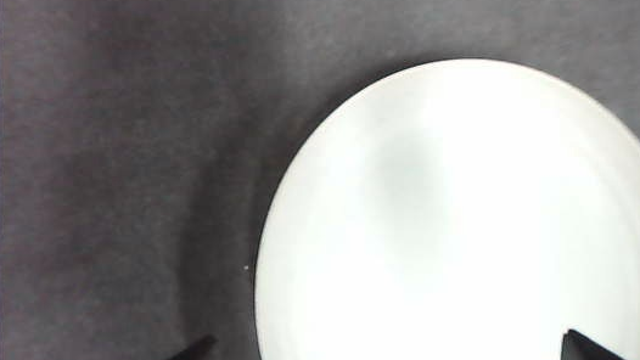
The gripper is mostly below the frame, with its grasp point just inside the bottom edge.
* **L/R of the white plate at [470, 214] w.r.t. gripper:** right
